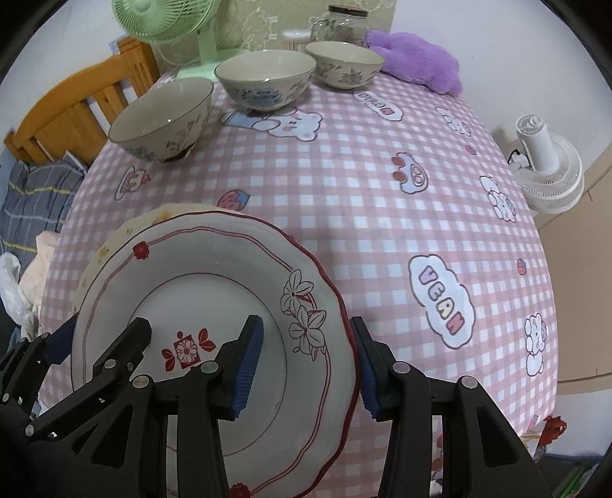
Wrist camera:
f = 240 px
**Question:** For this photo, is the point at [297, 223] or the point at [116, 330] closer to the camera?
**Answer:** point at [116, 330]

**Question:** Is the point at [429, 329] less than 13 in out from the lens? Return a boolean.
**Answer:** true

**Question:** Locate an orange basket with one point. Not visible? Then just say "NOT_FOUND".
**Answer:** NOT_FOUND

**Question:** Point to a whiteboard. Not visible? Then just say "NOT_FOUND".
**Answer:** NOT_FOUND

